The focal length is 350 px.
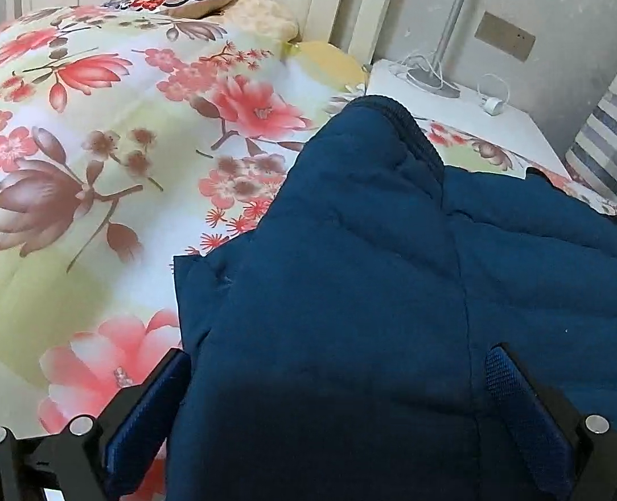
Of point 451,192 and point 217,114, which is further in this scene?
point 217,114

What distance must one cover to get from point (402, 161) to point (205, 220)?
0.104 m

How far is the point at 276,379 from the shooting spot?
0.086 metres

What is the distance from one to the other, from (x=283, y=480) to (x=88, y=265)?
121 millimetres

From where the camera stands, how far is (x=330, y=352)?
0.297 ft

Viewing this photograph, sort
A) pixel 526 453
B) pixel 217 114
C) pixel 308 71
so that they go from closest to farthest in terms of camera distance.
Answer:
pixel 526 453
pixel 217 114
pixel 308 71

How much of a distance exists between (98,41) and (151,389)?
0.261 meters

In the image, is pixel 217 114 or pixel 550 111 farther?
pixel 550 111

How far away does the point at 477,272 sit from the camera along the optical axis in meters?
0.120

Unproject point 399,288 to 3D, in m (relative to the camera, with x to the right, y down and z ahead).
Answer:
(0.028, 0.012, 0.105)

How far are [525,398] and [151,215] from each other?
0.174 metres

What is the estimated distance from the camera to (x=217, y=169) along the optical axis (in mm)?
205

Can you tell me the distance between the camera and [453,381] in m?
0.095

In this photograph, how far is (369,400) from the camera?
8.6cm

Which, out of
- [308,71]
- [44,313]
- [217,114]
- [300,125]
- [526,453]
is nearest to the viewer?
[526,453]

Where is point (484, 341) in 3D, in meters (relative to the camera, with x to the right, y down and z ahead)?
(0.058, 0.030, 0.104)

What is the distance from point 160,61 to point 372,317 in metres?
0.233

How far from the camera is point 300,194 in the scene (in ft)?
0.410

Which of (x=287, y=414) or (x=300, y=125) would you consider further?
(x=300, y=125)

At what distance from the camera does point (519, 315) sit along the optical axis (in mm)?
110

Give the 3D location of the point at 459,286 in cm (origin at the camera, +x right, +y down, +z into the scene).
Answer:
(5.2, 1.2, 11.3)

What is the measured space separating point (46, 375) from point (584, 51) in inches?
50.28

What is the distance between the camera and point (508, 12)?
2.301 ft
